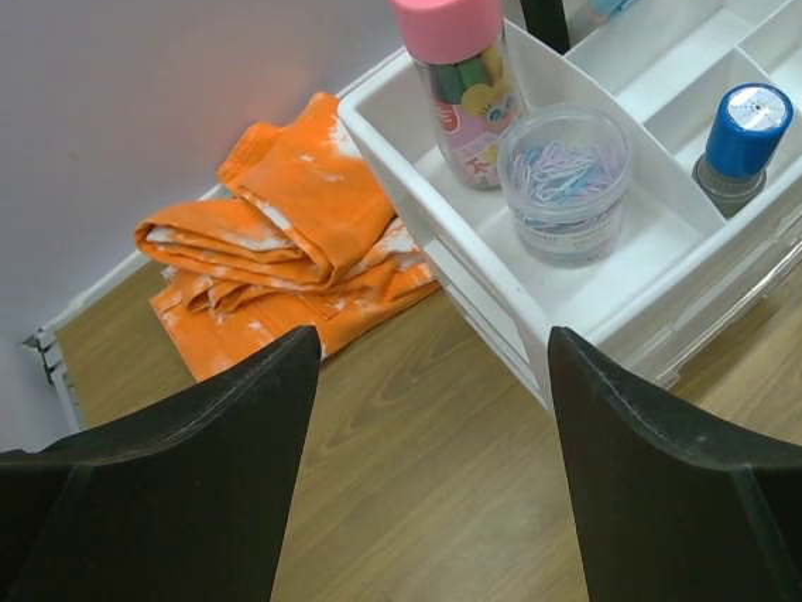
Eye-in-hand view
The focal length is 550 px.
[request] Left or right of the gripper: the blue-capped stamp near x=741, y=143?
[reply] Relative to the gripper, the blue-capped stamp near x=741, y=143 is on the right.
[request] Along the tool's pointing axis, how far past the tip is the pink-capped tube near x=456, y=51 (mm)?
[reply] Only counting the approach direction, the pink-capped tube near x=456, y=51 is forward of the fingertip plane by 126 millimetres.
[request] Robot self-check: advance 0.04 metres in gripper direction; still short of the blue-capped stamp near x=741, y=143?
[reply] Yes
